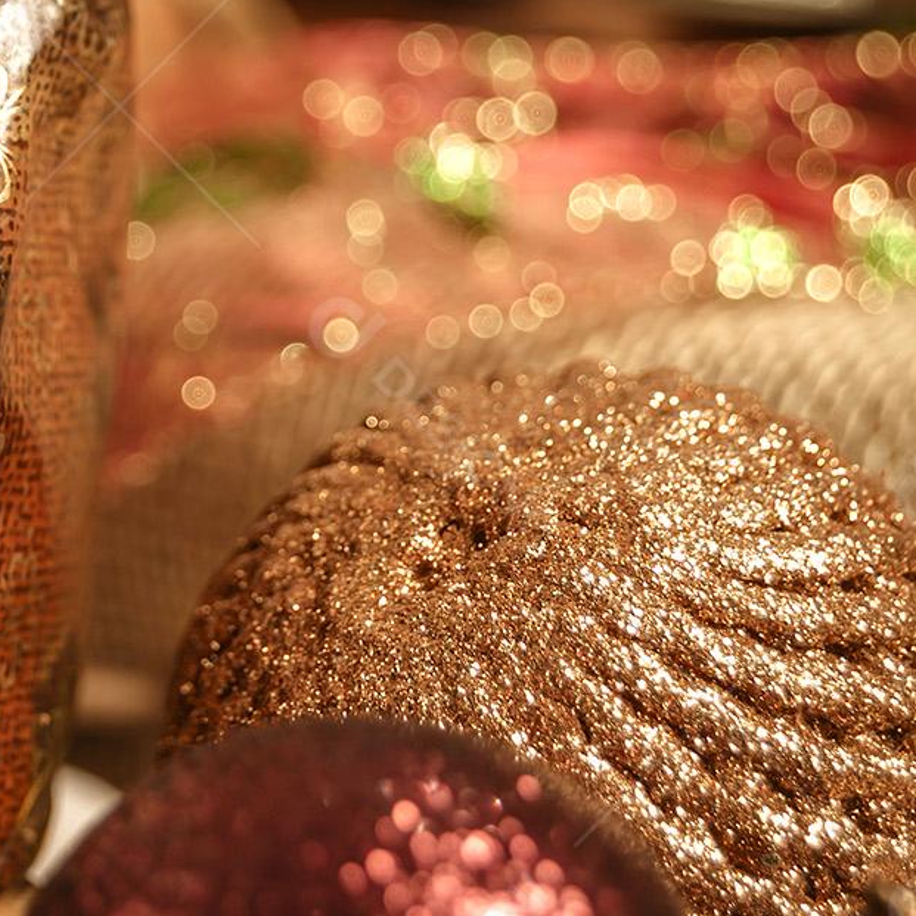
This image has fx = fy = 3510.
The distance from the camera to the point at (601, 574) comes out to 40.5 cm.
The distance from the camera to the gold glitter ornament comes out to 40.3 cm.
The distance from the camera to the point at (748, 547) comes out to 40.9 cm.
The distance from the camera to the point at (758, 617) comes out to 40.6 cm.
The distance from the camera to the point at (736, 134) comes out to 62.5 cm.
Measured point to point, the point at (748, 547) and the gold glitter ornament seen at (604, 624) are 2.1 cm apart.
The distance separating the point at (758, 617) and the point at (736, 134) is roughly 22.9 cm.
